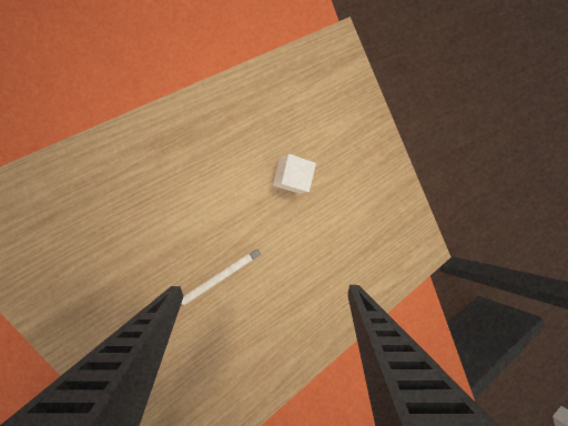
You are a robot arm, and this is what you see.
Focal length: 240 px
[request] Would the gripper have to move left or right to meet the cube?
[reply] right
[request] What is the depth value of the pen, in centimeters?
[reply] 23.0 cm
[request] Say the move that gets the fingers lined up with point (305,307). Use centimeters.
[reply] right: 3.1 cm, down: 15.2 cm
[request] Exercise: find the lateral displacement from the fingertips to the pen. Use centimeters.
[reply] left: 5.4 cm
